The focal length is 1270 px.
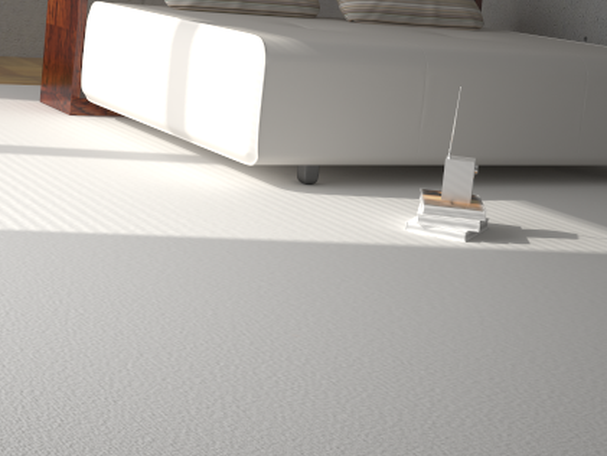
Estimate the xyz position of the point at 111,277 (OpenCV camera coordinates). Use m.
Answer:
(-0.46, 0.12, 3.07)

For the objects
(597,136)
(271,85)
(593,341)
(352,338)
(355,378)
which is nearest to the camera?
(355,378)

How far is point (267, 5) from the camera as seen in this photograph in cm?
561

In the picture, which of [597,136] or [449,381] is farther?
[597,136]

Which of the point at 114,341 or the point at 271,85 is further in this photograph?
the point at 271,85

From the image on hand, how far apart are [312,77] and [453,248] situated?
0.90 meters

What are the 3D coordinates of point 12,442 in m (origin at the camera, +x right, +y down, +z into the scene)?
(-0.46, 0.34, 2.06)

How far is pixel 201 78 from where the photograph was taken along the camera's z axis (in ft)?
15.0

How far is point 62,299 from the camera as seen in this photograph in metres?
2.85

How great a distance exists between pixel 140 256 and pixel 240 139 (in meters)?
1.13

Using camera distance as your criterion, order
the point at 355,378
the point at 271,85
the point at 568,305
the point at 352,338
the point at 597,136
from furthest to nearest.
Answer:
the point at 597,136
the point at 271,85
the point at 568,305
the point at 352,338
the point at 355,378

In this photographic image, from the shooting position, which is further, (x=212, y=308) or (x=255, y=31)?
(x=255, y=31)

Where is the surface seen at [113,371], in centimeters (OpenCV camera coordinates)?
(-36, 27, 243)

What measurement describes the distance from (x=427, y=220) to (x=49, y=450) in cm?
205

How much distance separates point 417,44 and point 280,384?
8.11ft

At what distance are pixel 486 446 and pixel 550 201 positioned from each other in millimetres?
2561

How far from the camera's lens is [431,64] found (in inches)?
181

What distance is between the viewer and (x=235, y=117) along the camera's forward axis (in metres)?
4.36

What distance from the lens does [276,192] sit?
14.2 feet

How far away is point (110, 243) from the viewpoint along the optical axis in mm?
3399

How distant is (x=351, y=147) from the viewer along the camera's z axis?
4.49 metres

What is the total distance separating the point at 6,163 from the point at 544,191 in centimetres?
202

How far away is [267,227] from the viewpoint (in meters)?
3.79
